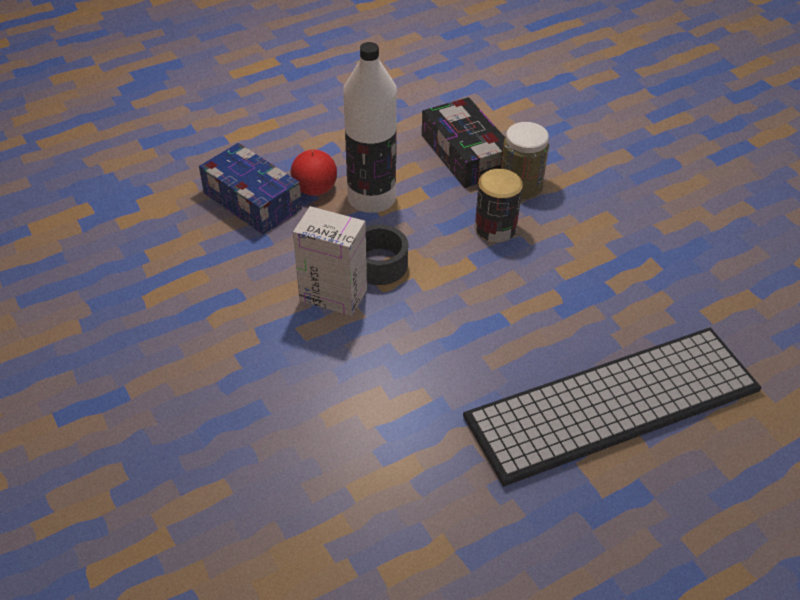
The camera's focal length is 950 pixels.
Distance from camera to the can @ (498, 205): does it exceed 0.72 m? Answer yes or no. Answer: Yes.
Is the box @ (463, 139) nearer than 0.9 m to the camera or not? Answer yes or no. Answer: No.
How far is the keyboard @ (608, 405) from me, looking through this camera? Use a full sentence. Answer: The picture puts the keyboard @ (608, 405) at a depth of 1.40 m.
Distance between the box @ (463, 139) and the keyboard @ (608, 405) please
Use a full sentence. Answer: The real-world distance between the box @ (463, 139) and the keyboard @ (608, 405) is approximately 0.60 m.
